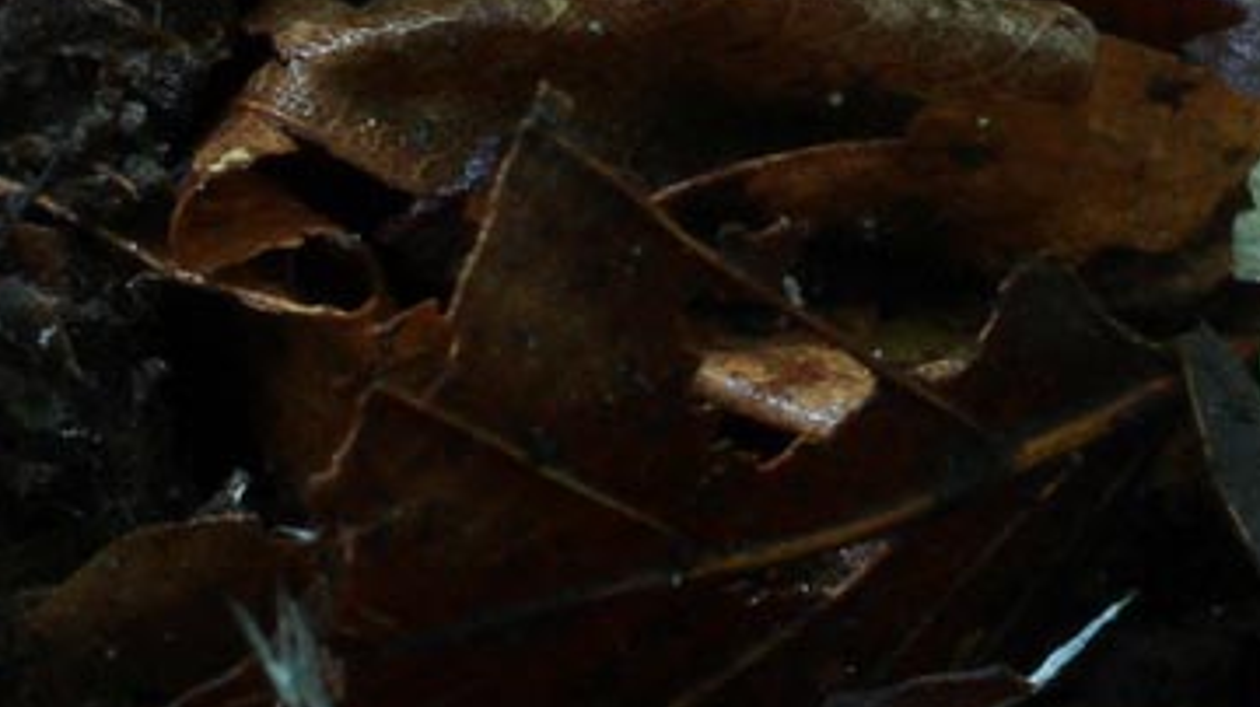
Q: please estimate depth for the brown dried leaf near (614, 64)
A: 180 mm.
